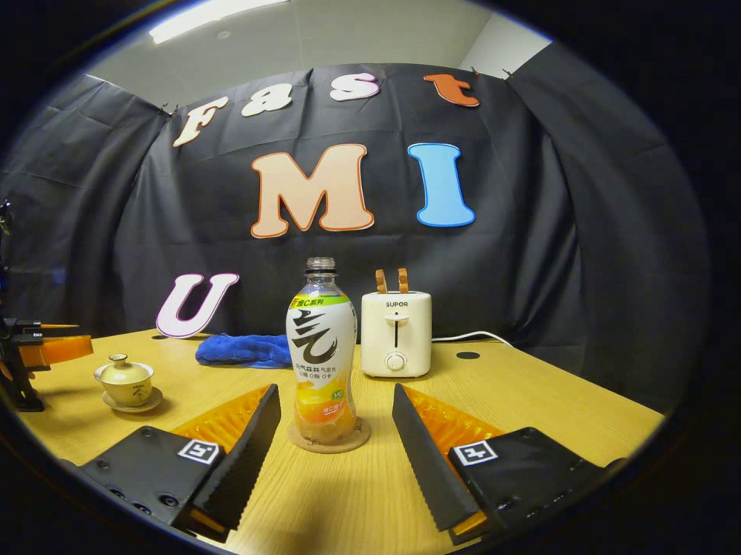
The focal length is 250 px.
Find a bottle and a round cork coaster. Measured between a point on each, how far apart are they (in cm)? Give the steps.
Bottle: at (320, 322), depth: about 19.9 cm
Round cork coaster: at (354, 440), depth: about 21.5 cm
Difference across the image: about 15.8 cm
Depth difference = 21.5 - 19.9 = 1.6 cm
Distance = sqrt(difference across the image^2 + depth difference^2) = sqrt(15.8^2 + 1.6^2) = 15.9 cm
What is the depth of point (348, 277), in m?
0.69
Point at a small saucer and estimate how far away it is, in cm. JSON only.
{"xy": [155, 398], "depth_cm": 22.5}
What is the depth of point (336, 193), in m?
0.69
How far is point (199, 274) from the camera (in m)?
0.76
